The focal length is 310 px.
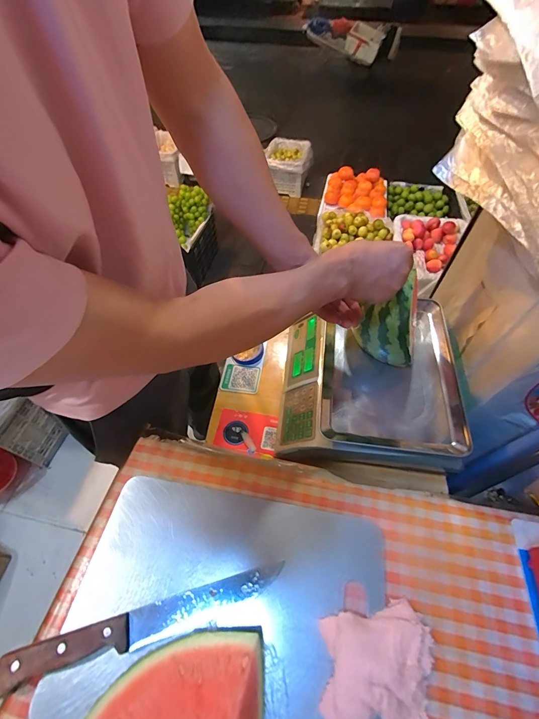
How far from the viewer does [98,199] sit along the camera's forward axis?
24.3cm

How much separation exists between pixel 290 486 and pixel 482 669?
0.258m

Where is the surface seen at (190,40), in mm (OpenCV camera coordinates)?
(-74, -301, 293)

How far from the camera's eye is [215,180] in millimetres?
388

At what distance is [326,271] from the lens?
1.238ft

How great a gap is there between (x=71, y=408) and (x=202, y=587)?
282 mm

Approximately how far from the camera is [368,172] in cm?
159.3

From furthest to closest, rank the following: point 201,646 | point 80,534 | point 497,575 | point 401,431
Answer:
point 80,534, point 401,431, point 497,575, point 201,646

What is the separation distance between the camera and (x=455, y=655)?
0.322m

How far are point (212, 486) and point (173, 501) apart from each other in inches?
2.12

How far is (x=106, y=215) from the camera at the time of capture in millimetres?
256

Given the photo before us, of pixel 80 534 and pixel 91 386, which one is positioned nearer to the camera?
pixel 91 386

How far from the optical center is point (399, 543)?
0.375m

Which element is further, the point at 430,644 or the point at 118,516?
the point at 118,516

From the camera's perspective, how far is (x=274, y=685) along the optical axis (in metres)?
0.309

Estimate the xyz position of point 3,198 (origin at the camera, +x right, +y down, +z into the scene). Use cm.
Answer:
(-14.4, -8.7, 16.8)

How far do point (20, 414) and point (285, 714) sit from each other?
1.222 meters

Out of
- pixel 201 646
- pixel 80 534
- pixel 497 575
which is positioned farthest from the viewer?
pixel 80 534

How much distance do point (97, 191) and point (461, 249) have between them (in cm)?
65.7

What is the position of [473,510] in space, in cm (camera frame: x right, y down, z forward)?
(26.3, 19.5, 39.9)

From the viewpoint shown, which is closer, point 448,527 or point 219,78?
point 219,78

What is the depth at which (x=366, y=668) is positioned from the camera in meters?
0.293

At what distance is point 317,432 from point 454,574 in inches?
10.04
